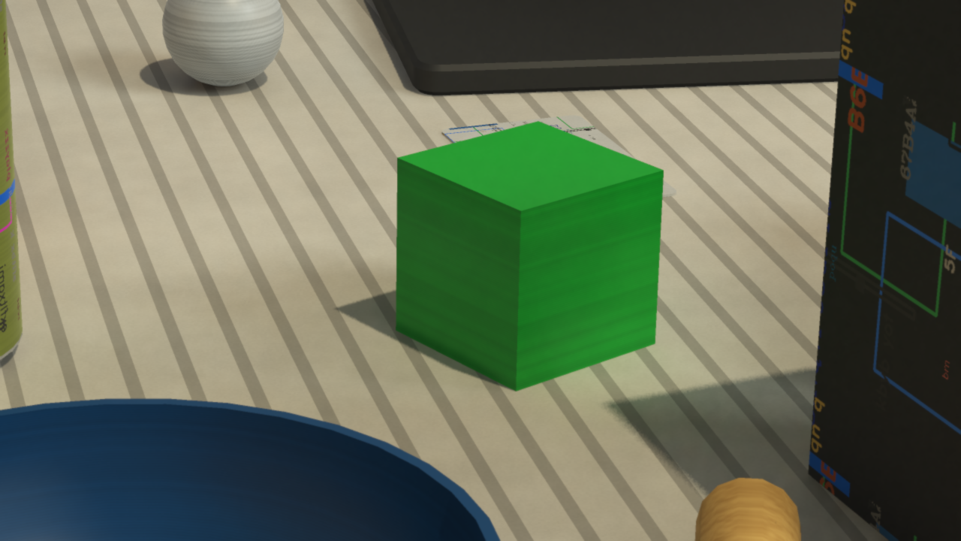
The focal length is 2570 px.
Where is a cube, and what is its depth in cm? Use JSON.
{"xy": [528, 252], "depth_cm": 70.1}
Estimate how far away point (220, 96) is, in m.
0.95
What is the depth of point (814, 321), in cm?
76.5
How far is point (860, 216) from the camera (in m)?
0.63
